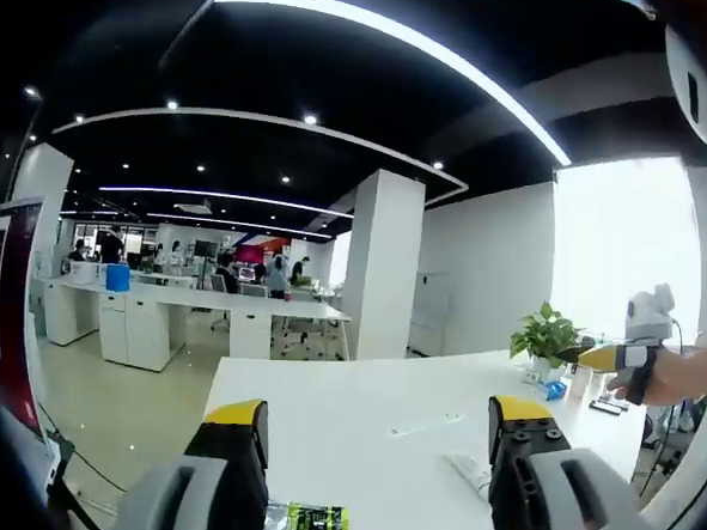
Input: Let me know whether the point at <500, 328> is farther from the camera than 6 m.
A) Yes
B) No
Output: B)
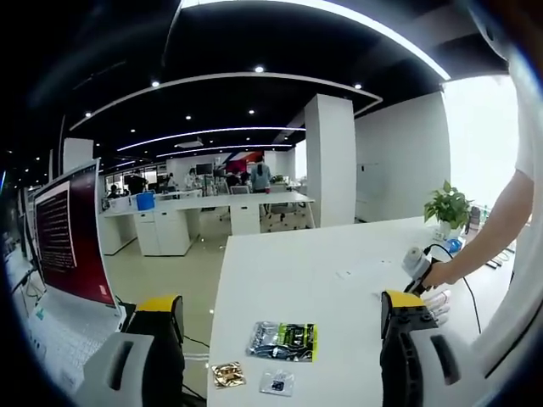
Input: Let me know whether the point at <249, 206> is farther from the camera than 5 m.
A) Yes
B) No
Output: B)
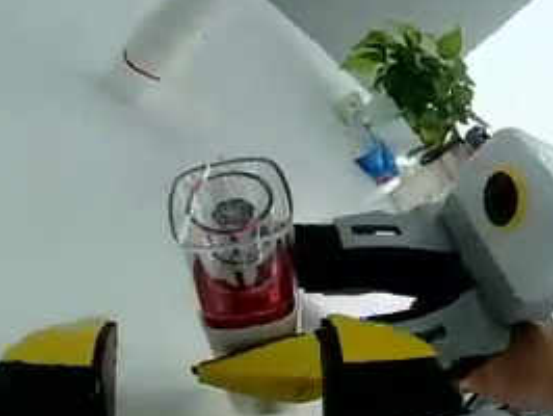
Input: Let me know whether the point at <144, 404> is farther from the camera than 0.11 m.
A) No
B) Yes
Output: B)
